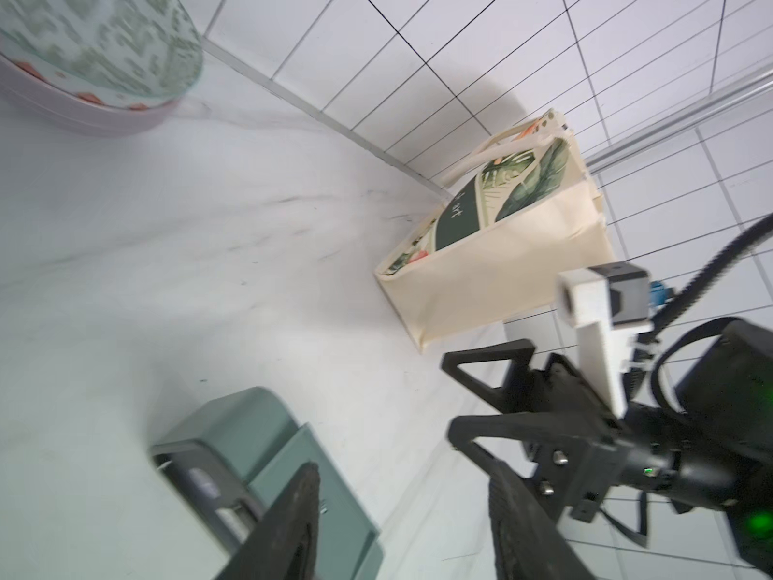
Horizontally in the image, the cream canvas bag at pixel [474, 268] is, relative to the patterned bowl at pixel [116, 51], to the right.
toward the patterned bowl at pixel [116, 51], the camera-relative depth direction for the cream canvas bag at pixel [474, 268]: closer
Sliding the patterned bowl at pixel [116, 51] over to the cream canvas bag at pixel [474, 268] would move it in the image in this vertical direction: down.
